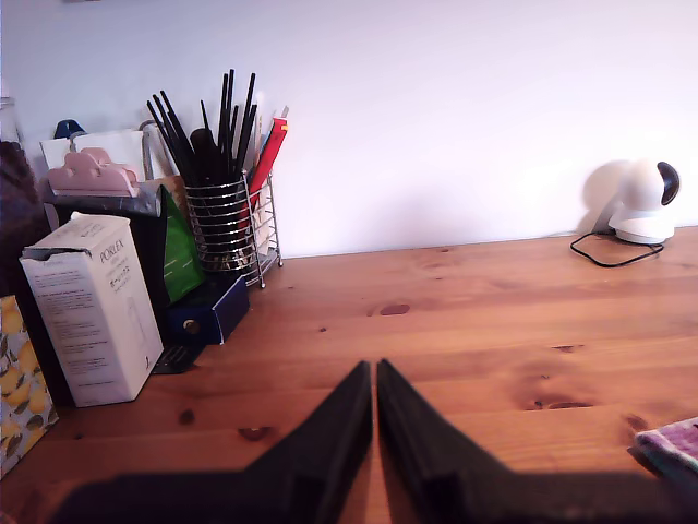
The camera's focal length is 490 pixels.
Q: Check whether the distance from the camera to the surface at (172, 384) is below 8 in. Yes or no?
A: No
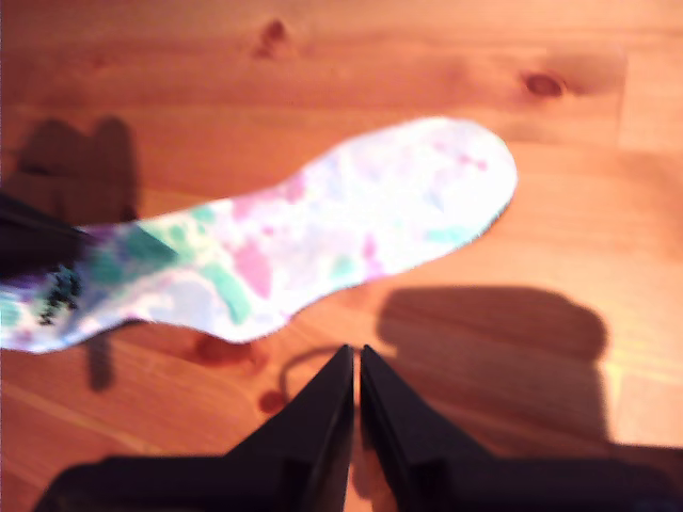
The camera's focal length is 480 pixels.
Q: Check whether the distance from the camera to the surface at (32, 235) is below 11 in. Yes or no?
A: Yes
